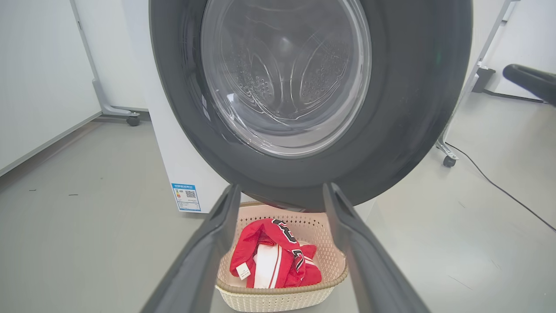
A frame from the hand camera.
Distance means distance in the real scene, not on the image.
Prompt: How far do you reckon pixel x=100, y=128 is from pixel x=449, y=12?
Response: It's about 1305 mm.

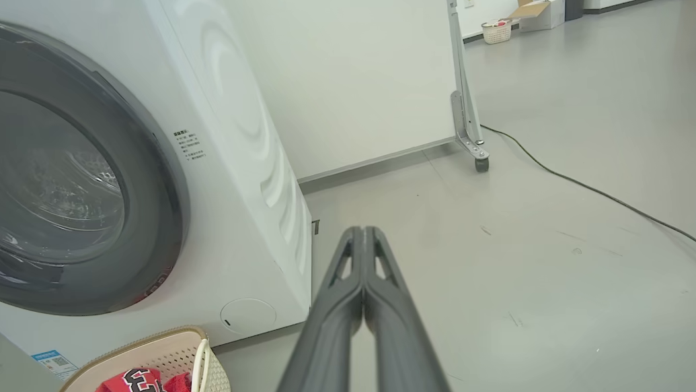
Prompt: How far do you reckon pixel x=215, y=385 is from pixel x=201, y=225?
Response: It's about 279 mm.

